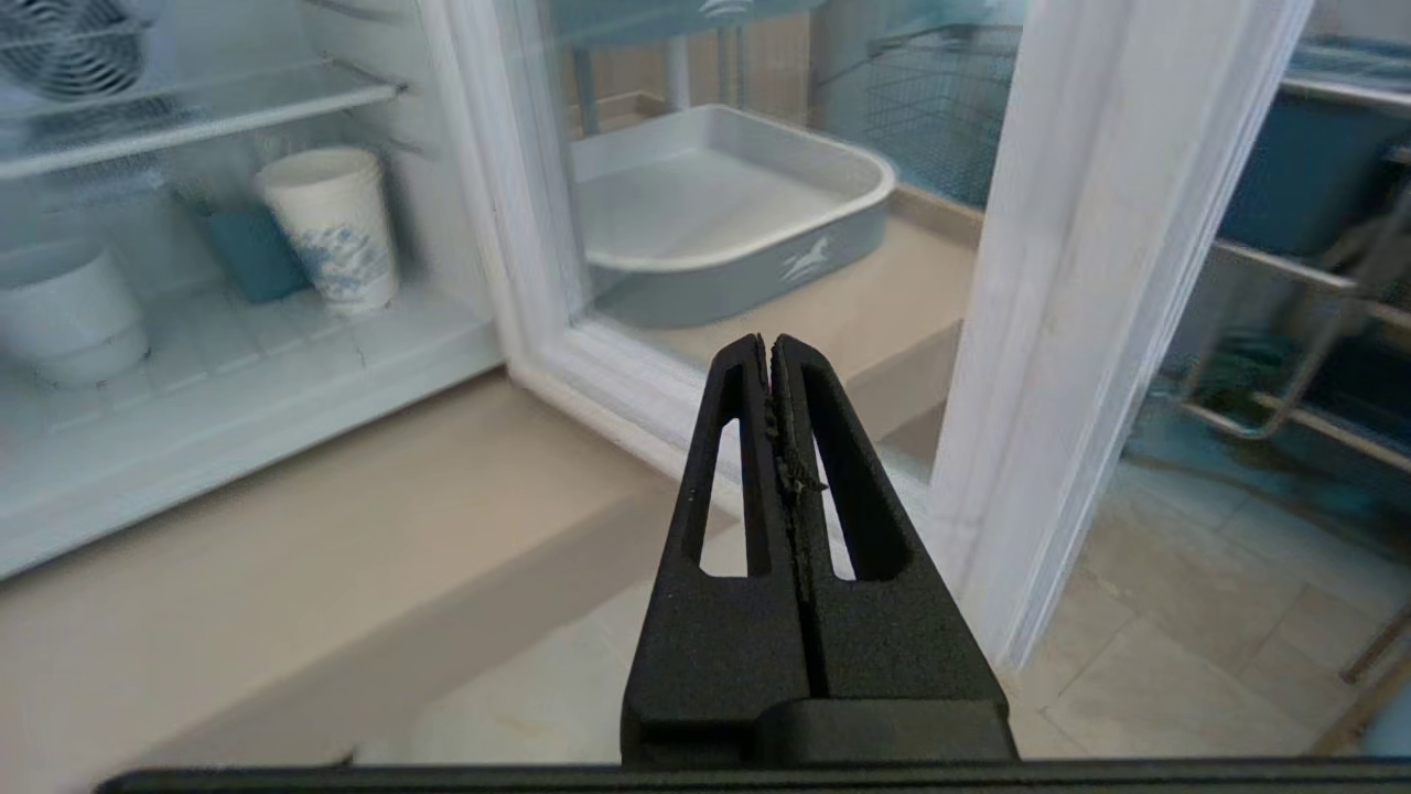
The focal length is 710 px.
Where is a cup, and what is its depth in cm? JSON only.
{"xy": [68, 314], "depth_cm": 43.3}
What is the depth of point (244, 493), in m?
0.445
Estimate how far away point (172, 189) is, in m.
0.522
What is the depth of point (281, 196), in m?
0.456
